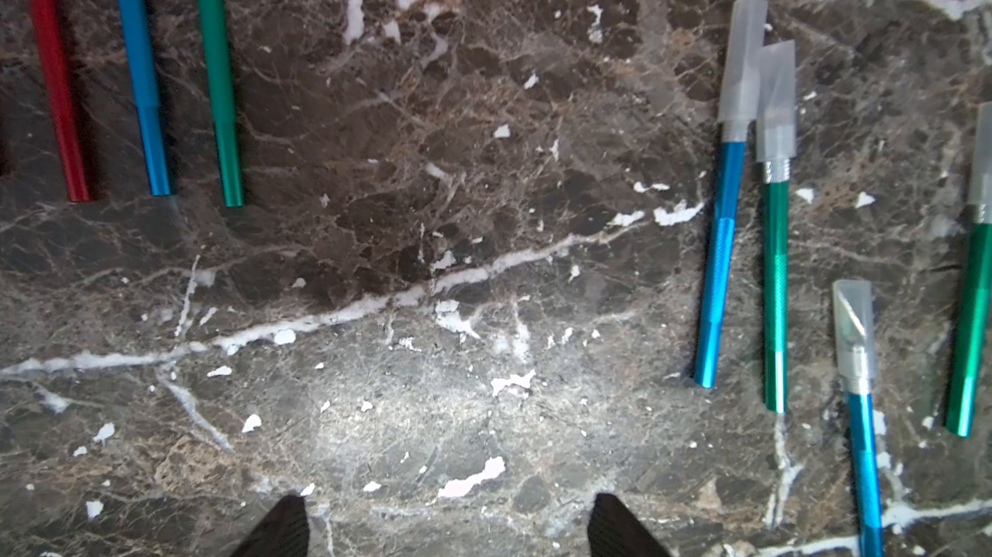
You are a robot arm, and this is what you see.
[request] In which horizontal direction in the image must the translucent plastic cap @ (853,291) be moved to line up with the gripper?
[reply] left
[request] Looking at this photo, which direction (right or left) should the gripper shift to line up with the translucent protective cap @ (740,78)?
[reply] right
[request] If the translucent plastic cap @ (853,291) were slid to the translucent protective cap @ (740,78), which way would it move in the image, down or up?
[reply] up
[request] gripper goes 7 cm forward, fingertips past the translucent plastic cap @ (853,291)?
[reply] No
